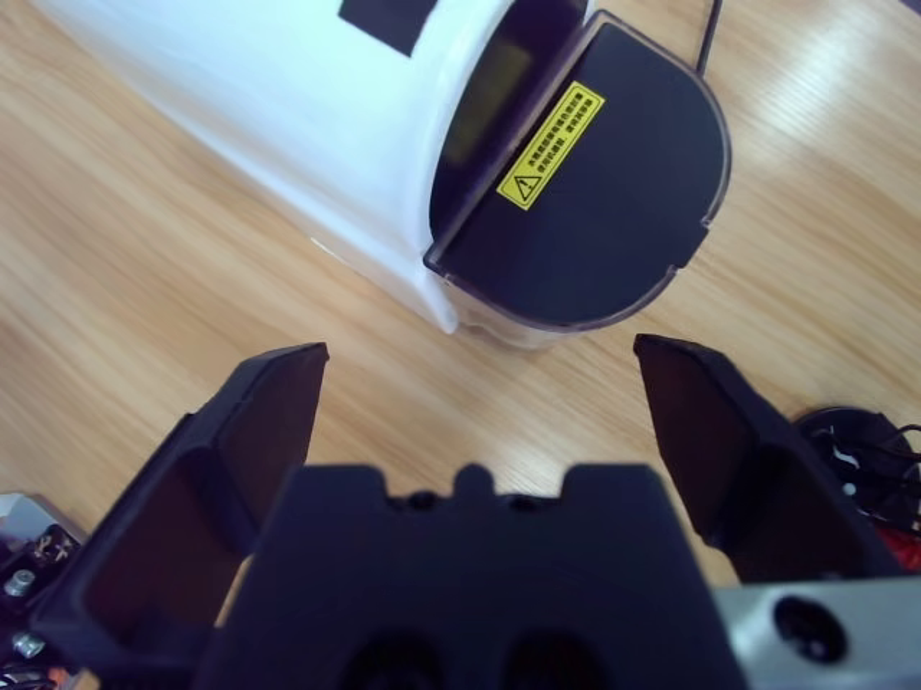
Q: What is the longest measurement of the yellow warning sticker?
A: 4.5 centimeters
Q: Grasp planning: width of the yellow warning sticker?
A: 1.2 centimeters
